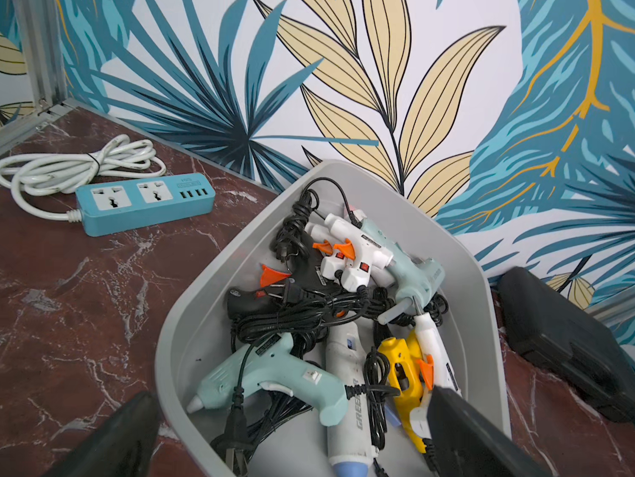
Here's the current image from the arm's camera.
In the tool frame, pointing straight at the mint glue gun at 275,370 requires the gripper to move down.
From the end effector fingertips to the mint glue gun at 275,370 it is 6.9 in.
